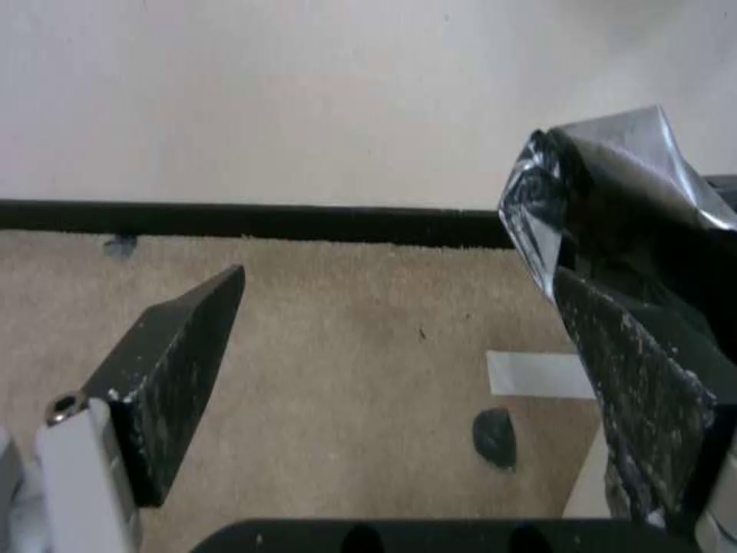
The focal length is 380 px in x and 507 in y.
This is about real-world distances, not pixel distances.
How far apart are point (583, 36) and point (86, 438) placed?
555 mm

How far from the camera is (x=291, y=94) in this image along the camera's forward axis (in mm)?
535

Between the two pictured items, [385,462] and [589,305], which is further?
[385,462]

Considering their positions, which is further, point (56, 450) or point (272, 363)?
point (272, 363)

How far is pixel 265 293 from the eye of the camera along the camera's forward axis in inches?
23.76

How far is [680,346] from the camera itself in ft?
0.27

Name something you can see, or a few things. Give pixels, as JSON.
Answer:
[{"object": "bag", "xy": [614, 184]}]

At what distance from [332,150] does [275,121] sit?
90 mm

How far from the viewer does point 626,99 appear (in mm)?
484

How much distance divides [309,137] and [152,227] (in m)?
0.35

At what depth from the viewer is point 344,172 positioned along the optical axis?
594mm

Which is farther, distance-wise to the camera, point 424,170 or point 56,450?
point 424,170

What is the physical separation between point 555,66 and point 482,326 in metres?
0.28

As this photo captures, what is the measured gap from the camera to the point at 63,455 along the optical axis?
62 mm

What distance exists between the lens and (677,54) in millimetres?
452

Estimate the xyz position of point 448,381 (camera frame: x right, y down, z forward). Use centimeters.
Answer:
(10.9, 10.3, 50.1)

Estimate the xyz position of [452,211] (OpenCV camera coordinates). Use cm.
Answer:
(13.7, -8.1, 60.3)

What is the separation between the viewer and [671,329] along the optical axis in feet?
0.28
